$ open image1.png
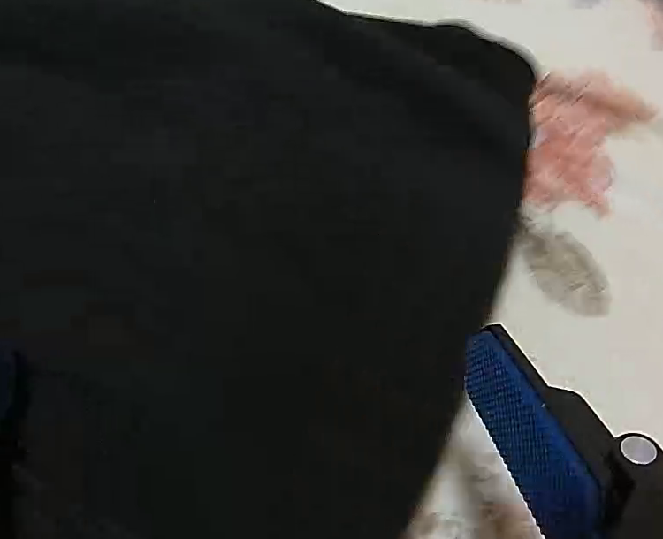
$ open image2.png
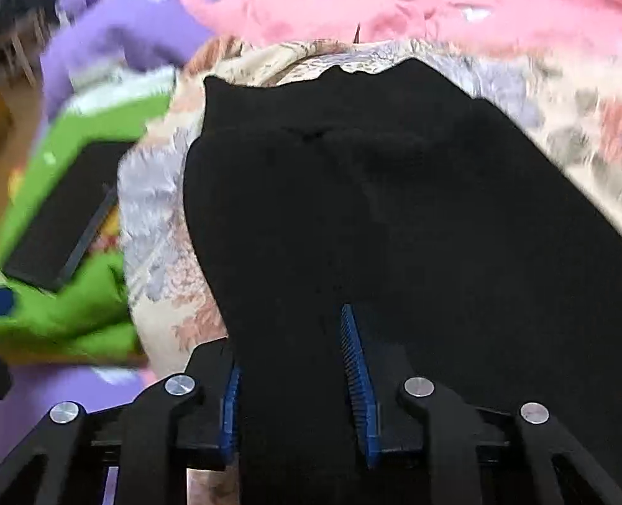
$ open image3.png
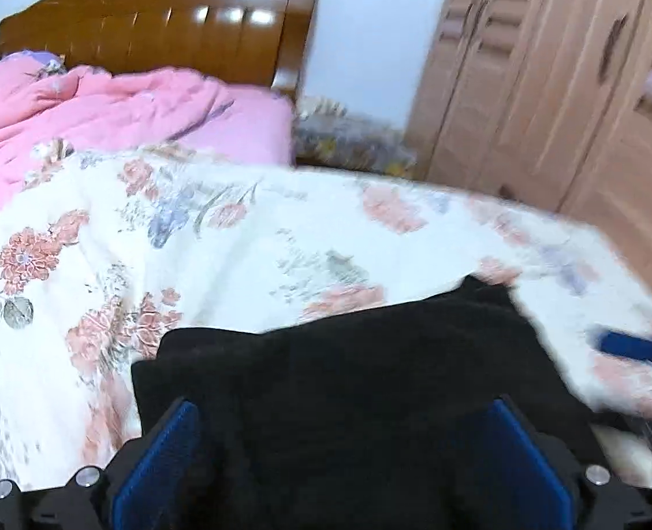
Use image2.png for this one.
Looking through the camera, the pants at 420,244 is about thirteen centimetres away.
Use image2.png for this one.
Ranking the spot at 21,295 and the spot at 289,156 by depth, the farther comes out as the spot at 21,295.
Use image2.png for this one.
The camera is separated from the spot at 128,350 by twenty-two centimetres.
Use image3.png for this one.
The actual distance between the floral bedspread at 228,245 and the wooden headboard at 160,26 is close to one hundred fifty-eight centimetres.
